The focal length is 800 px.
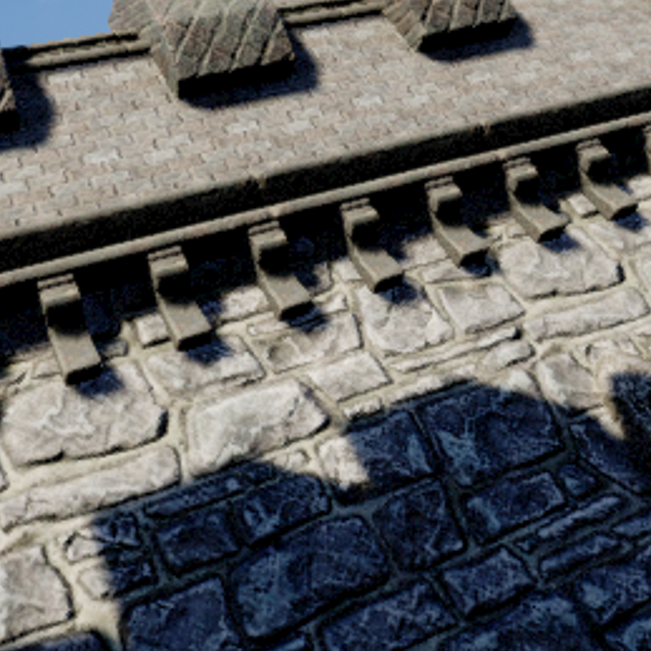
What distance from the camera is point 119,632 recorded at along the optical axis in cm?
573

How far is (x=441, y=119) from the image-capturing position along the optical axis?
8720mm

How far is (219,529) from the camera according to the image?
6.29 m

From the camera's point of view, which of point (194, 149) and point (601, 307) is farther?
point (601, 307)

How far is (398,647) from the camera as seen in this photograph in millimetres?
6182

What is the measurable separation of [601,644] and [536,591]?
1.76 ft

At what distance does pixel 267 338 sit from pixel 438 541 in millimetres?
2159

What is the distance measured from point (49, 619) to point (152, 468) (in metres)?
1.30

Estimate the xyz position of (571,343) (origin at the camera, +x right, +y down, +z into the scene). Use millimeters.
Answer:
(2261, 108, 8086)

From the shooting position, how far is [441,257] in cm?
831

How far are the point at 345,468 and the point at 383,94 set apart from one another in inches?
165

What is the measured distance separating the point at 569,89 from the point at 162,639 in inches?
287

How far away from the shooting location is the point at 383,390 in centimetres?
730

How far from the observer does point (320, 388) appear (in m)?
7.16

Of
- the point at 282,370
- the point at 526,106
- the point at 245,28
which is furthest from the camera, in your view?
the point at 526,106

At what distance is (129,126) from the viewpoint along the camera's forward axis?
7.65 metres

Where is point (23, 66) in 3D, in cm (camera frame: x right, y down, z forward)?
(-310, -266, 767)

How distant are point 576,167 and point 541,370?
2.71 m

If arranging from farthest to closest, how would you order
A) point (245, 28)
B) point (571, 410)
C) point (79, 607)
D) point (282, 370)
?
point (245, 28), point (571, 410), point (282, 370), point (79, 607)

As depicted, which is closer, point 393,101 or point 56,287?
point 56,287

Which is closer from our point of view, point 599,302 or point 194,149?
point 194,149

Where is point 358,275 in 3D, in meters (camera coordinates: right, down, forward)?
(0.28, -0.53, 7.94)

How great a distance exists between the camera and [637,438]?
7.60 m
